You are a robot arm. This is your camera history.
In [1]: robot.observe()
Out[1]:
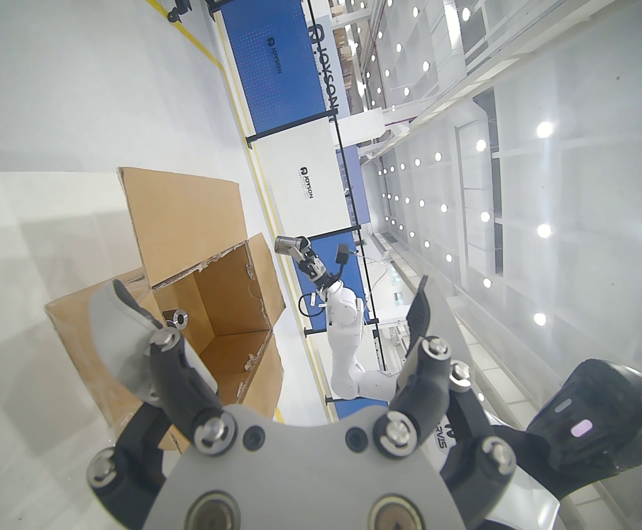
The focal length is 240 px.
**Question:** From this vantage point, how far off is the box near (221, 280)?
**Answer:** around 56 centimeters

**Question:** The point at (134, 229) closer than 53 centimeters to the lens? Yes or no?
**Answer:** yes

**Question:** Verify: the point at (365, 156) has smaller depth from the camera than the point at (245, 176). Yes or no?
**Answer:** no

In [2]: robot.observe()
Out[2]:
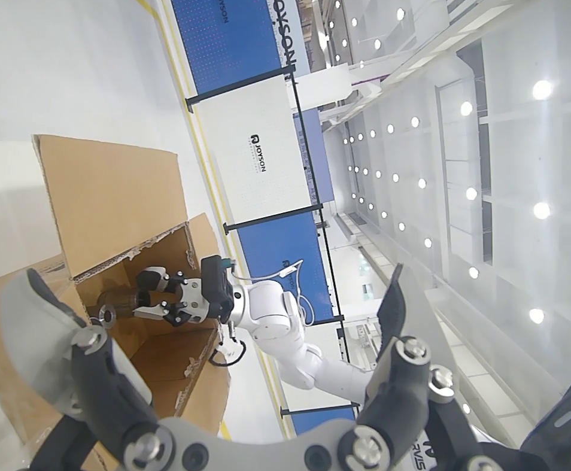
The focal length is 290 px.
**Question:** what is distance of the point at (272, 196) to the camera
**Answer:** around 314 centimeters

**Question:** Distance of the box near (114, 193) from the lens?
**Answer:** around 29 centimeters

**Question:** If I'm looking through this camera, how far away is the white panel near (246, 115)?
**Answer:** around 299 centimeters

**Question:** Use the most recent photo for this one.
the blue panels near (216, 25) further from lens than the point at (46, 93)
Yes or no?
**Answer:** yes

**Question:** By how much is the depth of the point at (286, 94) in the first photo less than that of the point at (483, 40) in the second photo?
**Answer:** 209 centimeters

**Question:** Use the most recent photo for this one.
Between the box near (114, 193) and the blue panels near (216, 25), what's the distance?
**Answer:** around 328 centimeters

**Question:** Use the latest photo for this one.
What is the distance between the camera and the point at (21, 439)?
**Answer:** around 27 centimeters

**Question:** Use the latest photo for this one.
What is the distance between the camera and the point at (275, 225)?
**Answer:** around 326 centimeters

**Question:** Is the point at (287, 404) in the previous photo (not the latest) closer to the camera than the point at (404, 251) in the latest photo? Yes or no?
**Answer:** yes

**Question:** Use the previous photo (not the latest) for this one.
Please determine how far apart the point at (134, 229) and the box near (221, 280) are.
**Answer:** around 34 centimeters

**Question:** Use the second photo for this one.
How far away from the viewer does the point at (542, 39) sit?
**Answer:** around 399 centimeters

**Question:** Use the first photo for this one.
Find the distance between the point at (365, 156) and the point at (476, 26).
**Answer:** around 373 centimeters

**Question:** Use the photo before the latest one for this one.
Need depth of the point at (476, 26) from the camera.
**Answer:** around 392 centimeters

